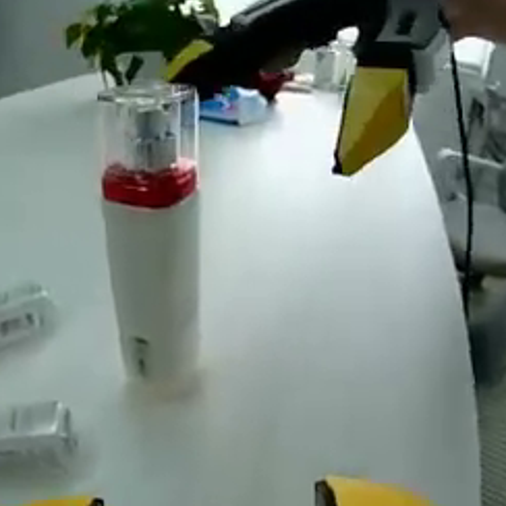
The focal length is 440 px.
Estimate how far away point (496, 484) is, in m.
0.185
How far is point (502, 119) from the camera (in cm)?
161.0
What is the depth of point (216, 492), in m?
0.199
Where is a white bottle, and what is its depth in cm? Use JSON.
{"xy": [148, 119], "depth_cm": 17.3}
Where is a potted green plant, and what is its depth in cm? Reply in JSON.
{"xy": [135, 30], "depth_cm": 81.2}
